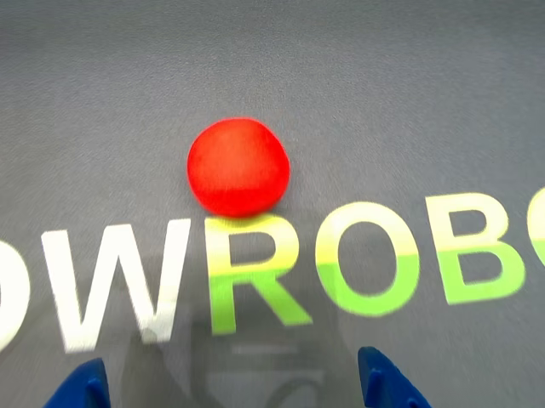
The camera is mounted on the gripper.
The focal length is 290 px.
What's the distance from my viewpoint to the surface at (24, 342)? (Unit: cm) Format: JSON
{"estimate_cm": 10.4}

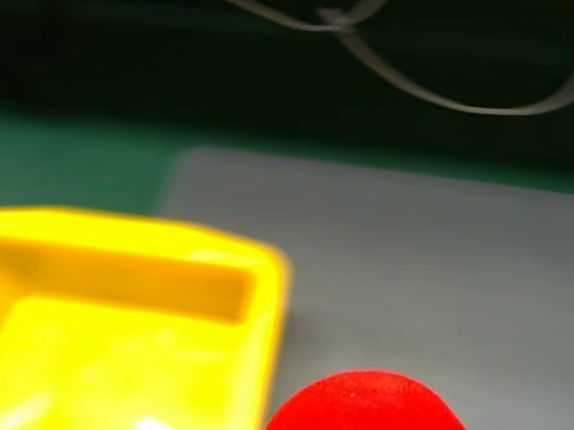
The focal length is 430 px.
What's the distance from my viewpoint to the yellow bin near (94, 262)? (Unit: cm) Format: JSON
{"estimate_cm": 16.4}

